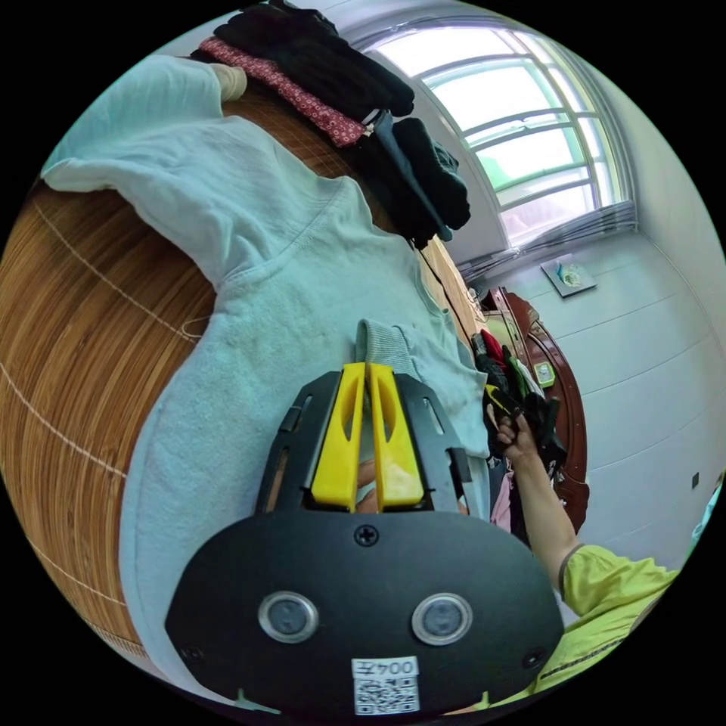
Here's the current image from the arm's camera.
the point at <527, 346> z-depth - 190 centimeters
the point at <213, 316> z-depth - 10 centimeters
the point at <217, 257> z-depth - 10 centimeters
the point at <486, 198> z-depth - 184 centimeters
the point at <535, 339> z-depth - 190 centimeters
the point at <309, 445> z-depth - 7 centimeters
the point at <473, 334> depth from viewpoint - 118 centimeters
